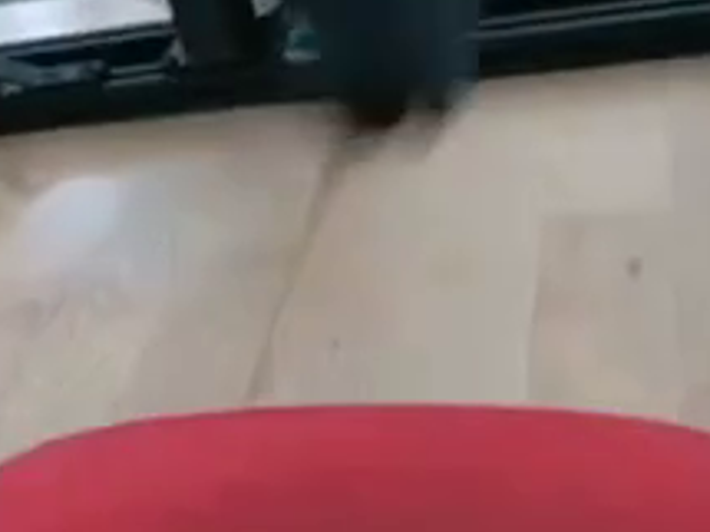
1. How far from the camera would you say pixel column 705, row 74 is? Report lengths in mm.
467 millimeters
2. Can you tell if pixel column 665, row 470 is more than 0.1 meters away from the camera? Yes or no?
No
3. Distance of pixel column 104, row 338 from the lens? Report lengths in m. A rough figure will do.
0.40 meters
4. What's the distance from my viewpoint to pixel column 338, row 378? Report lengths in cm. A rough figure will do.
36 centimeters
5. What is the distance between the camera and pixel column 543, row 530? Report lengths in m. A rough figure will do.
0.07 meters
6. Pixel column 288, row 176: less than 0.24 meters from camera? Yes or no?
No
